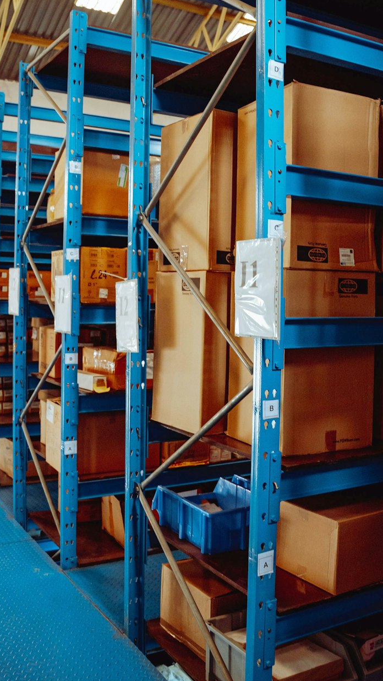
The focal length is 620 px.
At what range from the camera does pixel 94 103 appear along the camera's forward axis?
12.8 m

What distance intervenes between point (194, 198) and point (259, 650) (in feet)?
6.25

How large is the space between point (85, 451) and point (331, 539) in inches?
92.4

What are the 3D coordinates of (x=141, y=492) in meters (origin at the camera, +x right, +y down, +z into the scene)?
(-0.26, 0.77, 3.23)

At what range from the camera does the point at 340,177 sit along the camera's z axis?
8.36ft

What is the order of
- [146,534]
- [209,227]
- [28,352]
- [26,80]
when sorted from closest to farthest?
1. [209,227]
2. [146,534]
3. [26,80]
4. [28,352]

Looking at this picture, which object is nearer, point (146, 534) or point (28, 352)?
point (146, 534)

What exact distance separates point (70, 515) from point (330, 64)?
10.4 feet

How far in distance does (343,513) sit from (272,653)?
66cm

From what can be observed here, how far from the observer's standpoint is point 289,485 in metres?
2.56

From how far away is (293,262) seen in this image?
257cm

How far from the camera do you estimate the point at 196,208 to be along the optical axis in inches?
115

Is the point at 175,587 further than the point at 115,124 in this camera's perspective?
No

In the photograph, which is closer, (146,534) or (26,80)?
(146,534)

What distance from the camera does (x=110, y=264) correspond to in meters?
4.52

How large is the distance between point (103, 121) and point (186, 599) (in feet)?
12.2

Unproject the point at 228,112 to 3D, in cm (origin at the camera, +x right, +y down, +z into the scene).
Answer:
(17, -106, 284)

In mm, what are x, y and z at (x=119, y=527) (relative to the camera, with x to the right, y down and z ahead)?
(-536, 1364, 4680)

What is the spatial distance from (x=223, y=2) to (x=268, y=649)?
2.73 m

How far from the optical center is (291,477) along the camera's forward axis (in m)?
2.56

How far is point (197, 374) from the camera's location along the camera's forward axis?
9.49 feet

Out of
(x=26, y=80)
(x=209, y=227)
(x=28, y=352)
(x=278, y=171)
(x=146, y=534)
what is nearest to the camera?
(x=278, y=171)

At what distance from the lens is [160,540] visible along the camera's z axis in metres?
3.05
